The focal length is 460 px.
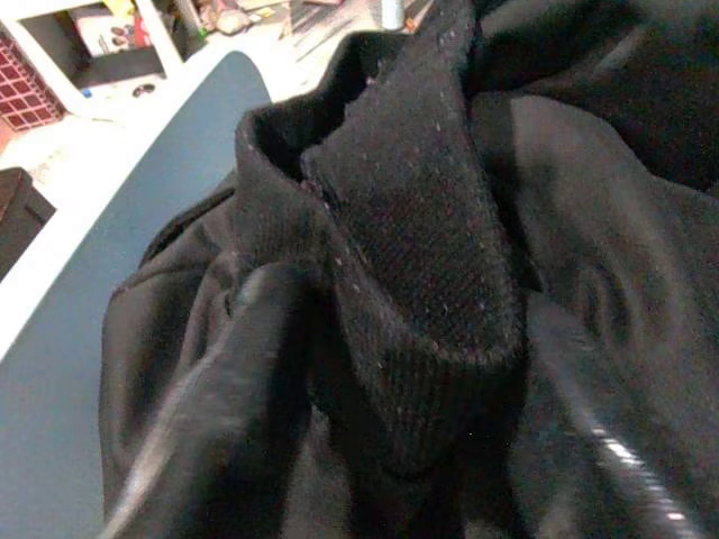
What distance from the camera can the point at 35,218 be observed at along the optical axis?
63.6cm

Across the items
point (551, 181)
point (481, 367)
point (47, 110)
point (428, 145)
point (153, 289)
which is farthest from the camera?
point (47, 110)

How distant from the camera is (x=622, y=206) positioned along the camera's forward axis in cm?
10.8

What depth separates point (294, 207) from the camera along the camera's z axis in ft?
0.296

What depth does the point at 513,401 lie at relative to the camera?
69 mm

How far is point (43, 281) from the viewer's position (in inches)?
7.36

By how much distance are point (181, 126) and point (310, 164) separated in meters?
0.186

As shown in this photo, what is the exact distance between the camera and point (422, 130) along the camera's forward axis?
0.292ft

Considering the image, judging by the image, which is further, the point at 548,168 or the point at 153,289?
the point at 153,289

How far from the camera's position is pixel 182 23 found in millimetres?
1550

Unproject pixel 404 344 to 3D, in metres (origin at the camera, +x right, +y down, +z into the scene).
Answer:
(0.006, 0.011, 0.067)

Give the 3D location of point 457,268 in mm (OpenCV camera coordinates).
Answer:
(16, 0, 75)

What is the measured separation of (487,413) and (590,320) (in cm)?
4.3

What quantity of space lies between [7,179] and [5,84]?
0.954 m

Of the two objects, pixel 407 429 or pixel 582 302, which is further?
pixel 582 302

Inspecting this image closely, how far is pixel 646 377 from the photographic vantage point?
0.290 feet

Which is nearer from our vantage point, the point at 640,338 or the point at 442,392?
the point at 442,392

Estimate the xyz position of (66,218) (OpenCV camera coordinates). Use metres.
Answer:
(-0.138, -0.024, 0.211)

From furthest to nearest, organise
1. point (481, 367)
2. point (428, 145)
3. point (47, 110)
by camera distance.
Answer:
point (47, 110)
point (428, 145)
point (481, 367)

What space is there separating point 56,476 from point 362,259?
188 mm

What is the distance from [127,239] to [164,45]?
1.364 metres

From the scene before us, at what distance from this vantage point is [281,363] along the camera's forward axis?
0.065 metres

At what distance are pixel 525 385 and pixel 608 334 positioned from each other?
0.041 m
